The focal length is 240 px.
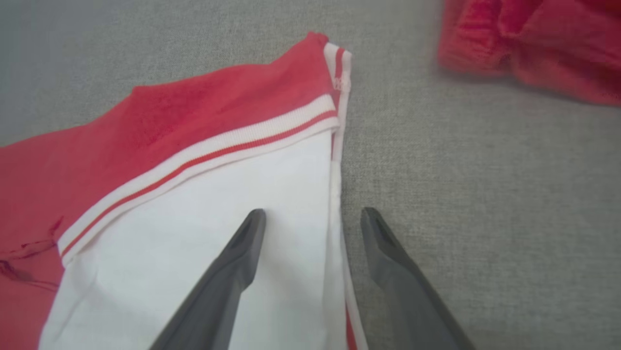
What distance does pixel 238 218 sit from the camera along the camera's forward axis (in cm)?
10.4

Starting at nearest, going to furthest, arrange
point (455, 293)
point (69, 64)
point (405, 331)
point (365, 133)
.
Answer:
1. point (405, 331)
2. point (455, 293)
3. point (365, 133)
4. point (69, 64)

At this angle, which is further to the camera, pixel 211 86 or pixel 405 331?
pixel 211 86

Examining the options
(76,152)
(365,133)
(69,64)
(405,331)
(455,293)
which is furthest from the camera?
(69,64)

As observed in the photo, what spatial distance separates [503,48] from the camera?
0.282 feet

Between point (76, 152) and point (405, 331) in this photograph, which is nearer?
point (405, 331)

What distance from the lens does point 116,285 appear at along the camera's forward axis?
108 mm

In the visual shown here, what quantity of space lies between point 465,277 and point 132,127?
0.524 ft

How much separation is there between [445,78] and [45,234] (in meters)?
0.222

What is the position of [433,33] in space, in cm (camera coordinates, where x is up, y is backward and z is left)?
(6.8, -11.3, -5.9)

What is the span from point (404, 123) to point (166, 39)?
163 mm

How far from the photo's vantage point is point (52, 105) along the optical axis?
6.80 inches

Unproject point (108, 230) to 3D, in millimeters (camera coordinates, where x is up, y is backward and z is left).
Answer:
(-27, -112, 98)

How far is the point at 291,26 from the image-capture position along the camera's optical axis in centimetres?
13.0

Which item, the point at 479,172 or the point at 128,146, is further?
the point at 128,146

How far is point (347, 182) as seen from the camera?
0.102m

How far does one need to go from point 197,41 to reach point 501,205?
181 millimetres

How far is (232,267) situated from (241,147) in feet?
0.170

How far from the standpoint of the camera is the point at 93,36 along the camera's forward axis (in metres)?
0.186

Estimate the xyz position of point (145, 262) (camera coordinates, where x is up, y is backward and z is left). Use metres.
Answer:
(-0.040, -0.107, 0.075)

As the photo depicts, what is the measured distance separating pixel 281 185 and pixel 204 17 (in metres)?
0.132

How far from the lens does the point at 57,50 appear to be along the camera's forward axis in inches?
7.82

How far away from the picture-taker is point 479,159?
93 millimetres
